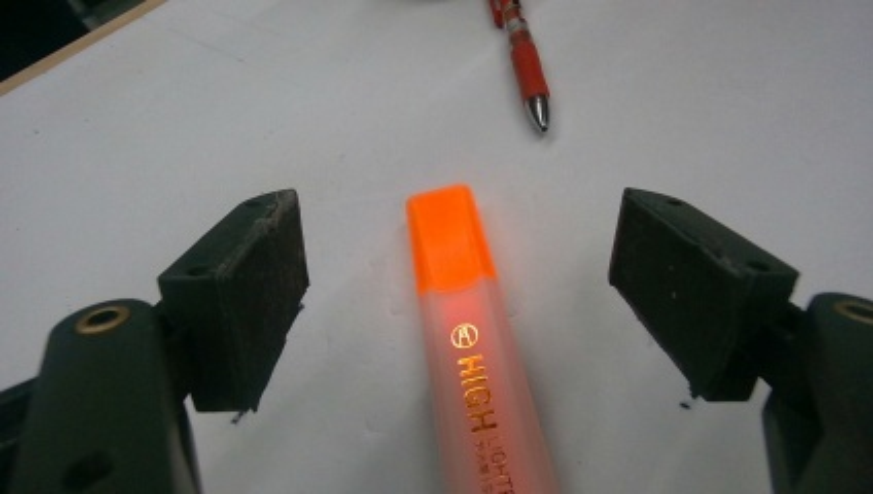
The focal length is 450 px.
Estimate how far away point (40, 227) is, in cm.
20.8
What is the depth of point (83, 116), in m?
0.27
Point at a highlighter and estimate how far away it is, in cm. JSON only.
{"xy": [464, 309], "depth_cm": 12.2}
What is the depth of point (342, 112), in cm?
21.3
